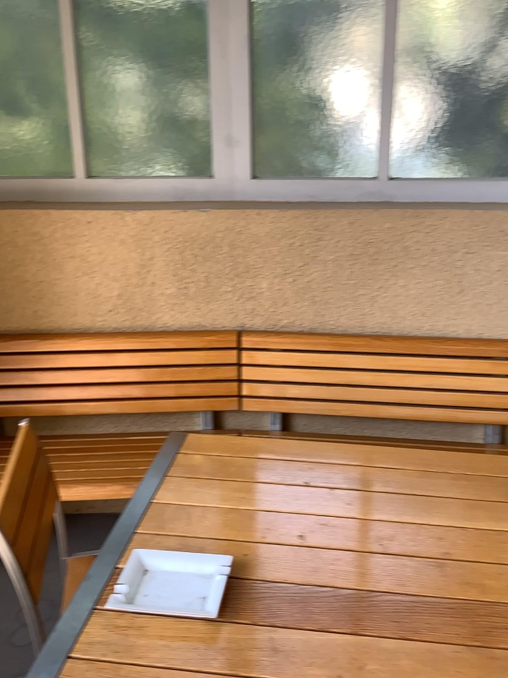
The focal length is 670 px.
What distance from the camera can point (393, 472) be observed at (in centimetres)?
165

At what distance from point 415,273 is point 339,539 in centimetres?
126

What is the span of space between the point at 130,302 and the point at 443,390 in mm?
1196

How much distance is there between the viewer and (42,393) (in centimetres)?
255

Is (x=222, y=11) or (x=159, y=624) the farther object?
(x=222, y=11)

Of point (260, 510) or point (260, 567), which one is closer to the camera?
point (260, 567)

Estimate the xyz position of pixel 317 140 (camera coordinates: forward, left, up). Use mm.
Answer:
(2473, -236, 737)

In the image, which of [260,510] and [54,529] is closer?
[260,510]

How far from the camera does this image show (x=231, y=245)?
2444 millimetres

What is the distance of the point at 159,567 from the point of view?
4.28ft

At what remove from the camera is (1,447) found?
2.51m

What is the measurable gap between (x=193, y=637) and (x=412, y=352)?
4.89ft

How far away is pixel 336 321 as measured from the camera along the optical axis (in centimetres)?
251

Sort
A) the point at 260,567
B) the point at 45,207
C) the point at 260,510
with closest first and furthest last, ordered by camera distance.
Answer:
the point at 260,567
the point at 260,510
the point at 45,207

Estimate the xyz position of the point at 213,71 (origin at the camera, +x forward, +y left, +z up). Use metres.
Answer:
(2.40, 0.15, 0.97)

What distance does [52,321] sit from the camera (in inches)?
99.9

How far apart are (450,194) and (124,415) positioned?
1467 millimetres

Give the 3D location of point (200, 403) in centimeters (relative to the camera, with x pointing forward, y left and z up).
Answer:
(258, 20, -24)

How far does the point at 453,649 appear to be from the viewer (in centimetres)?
112

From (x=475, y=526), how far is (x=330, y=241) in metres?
1.24

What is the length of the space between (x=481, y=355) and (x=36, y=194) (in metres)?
1.69

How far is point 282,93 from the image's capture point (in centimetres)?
244

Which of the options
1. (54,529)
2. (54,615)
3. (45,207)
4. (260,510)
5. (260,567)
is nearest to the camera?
(260,567)
